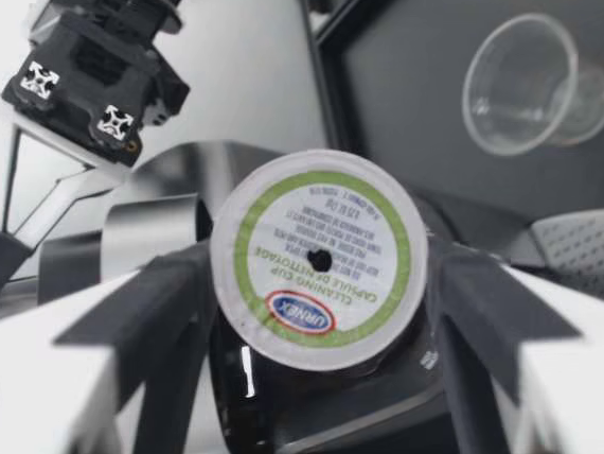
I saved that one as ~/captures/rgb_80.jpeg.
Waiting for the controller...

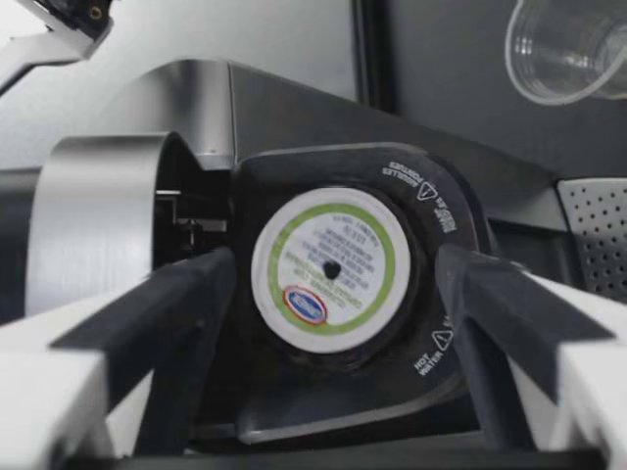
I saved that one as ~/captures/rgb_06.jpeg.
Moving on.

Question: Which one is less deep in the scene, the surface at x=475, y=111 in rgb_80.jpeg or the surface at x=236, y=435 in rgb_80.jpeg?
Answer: the surface at x=236, y=435 in rgb_80.jpeg

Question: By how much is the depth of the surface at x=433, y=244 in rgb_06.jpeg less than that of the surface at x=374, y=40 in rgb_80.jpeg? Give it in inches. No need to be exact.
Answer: 20 inches

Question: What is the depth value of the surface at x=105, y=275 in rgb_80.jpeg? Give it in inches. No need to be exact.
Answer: 9 inches

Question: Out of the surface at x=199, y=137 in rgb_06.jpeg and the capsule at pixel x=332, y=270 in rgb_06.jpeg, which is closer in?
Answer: the capsule at pixel x=332, y=270 in rgb_06.jpeg

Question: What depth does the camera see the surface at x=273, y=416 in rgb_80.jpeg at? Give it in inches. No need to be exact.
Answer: 10 inches

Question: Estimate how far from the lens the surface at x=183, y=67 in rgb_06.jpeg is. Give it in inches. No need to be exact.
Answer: 11 inches

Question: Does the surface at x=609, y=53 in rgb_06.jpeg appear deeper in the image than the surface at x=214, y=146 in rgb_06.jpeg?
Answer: yes

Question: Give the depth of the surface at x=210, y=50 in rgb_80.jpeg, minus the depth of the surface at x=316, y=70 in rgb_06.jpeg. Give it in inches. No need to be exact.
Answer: 9 inches

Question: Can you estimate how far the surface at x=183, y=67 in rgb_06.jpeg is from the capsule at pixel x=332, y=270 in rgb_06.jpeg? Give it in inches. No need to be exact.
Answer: 6 inches

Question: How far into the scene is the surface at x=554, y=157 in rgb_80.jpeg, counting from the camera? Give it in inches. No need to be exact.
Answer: 20 inches

